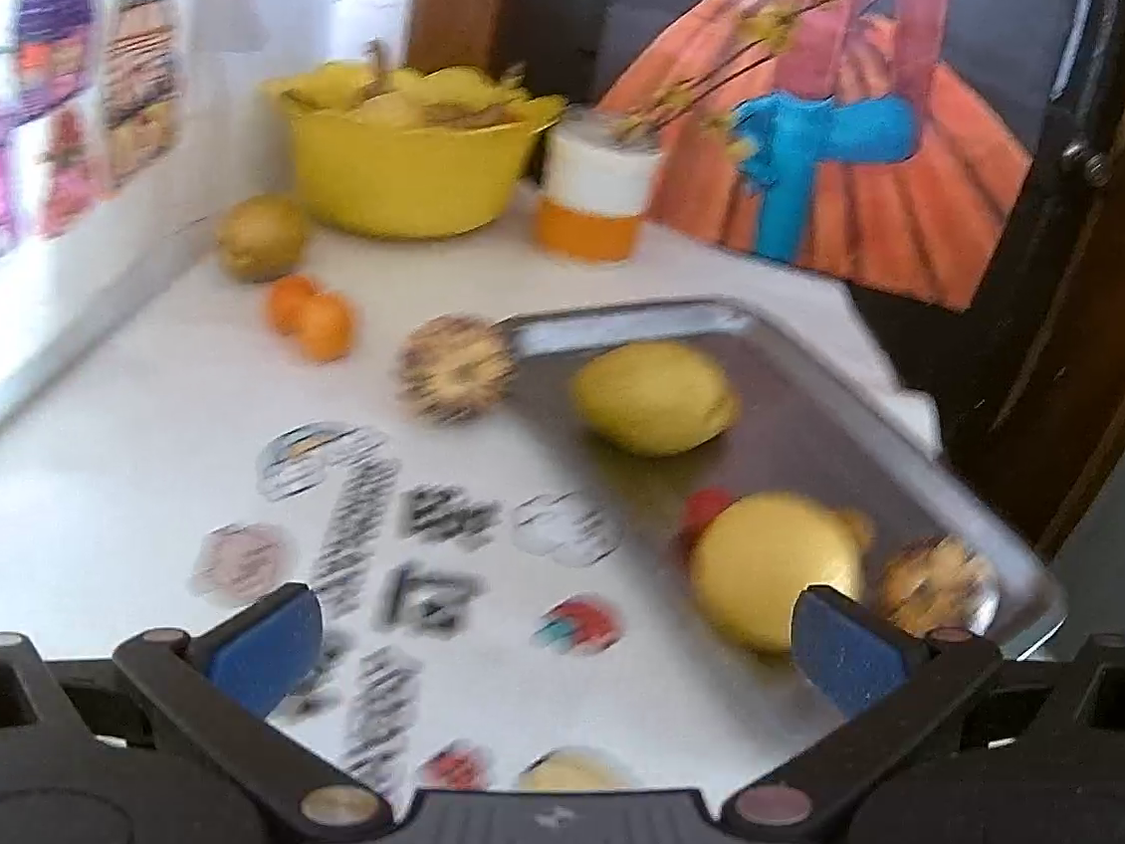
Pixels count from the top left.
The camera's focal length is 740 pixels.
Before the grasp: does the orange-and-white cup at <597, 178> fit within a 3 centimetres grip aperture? no
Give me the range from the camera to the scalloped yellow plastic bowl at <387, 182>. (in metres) roughly 0.451 metres
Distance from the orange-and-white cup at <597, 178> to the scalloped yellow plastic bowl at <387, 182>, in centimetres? roughly 14.3 centimetres
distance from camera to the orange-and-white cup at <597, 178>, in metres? roughly 0.490 metres
